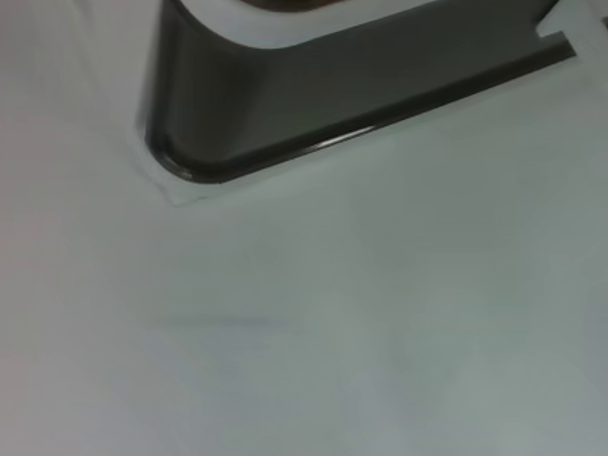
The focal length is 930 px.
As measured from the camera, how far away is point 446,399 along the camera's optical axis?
0.901ft

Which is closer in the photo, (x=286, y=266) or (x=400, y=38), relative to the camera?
(x=400, y=38)

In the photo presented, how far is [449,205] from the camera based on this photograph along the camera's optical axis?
0.28 meters

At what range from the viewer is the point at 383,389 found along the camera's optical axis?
0.894 feet

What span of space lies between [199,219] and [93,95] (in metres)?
0.05

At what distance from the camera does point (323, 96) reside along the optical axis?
23.9 centimetres

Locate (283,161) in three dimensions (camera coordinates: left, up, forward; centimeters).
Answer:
(0.6, 1.9, 27.2)

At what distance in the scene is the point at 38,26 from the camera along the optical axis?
0.906 ft

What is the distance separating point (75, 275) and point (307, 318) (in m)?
0.07

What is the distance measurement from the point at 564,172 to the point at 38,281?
16.2 cm

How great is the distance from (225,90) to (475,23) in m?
0.07

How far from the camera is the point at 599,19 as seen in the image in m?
0.25

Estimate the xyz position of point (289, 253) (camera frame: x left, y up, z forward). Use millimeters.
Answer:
(4, -7, 275)

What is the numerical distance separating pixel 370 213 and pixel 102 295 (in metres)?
0.08

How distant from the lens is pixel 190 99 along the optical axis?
8.63 inches

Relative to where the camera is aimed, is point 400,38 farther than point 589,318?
No

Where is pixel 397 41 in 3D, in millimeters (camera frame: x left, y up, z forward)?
(-22, 44, 222)

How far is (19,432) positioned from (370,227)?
116 mm

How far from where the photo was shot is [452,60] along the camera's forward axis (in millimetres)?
255

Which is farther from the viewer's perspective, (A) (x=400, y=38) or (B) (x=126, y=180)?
(B) (x=126, y=180)

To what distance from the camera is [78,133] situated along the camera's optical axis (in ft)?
0.90
